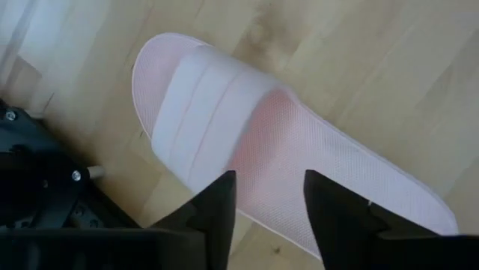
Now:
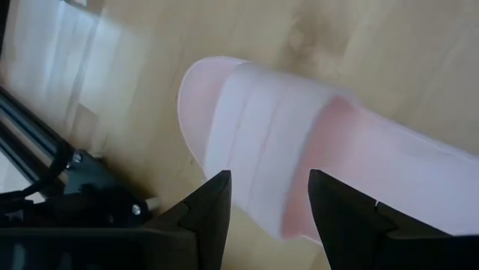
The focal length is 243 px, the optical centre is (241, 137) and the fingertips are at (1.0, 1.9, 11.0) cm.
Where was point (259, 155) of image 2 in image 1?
[205, 133]
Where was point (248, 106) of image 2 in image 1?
[200, 87]
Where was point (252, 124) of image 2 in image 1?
[202, 104]
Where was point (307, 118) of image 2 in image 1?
[251, 105]
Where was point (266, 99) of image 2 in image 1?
[215, 83]
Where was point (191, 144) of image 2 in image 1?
[142, 117]
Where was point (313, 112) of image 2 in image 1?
[257, 101]
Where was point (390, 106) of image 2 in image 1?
[325, 105]
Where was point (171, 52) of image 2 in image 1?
[132, 21]
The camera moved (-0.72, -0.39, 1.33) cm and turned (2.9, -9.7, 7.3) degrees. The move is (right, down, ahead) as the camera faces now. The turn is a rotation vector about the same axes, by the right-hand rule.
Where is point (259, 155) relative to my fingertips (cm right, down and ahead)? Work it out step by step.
Same point in image 1: (205, 133)
Lens distortion: small
With the camera's turn undone = (205, 133) rotated by (-2.9, 9.7, -7.3) degrees = (247, 147)
Shift in x = 247 - 259 = -12 px
Pixels from centre = 247 - 241 = 6 px
Depth = (focal length * move right - pixels from centre * move ahead) / shift = (243 * (-0.72) - 6 * 1.33) / (-12) = (-174.96 - 7.98) / (-12) = -182.94 / (-12) = 15.2 cm
Right of the camera = (x - centre x) * depth / focal length = (259 - 241) * 15.2 / 243 = 1.1 cm
Down from the camera = (y - centre y) * depth / focal length = (155 - 137) * 15.2 / 243 = 1.1 cm
From the fingertips = (right, down, depth) - fingertips = (1.1, 1.1, 15.2) - (1.0, 1.9, 11.0) = (0.1, -0.8, 4.2) cm
Would the fingertips close on that exact spot? no
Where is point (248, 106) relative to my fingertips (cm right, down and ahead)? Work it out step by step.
Same point in image 1: (200, 87)
Lens distortion: small
With the camera's turn undone = (200, 87) rotated by (-2.9, 9.7, -7.3) degrees = (237, 103)
Shift in x = 237 - 248 = -11 px
Pixels from centre = 237 - 241 = -4 px
Depth = (focal length * move right - pixels from centre * move ahead) / shift = (243 * (-0.72) - (-4) * 1.33) / (-11) = (-174.96 - (-5.32)) / (-11) = -169.64 / (-11) = 15.4 cm
Right of the camera = (x - centre x) * depth / focal length = (248 - 241) * 15.4 / 243 = 0.4 cm
Down from the camera = (y - centre y) * depth / focal length = (106 - 137) * 15.4 / 243 = -2.0 cm
From the fingertips = (right, down, depth) - fingertips = (0.4, -2.0, 15.4) - (1.0, 1.9, 11.0) = (-0.6, -3.9, 4.4) cm
Would the fingertips close on that exact spot? no
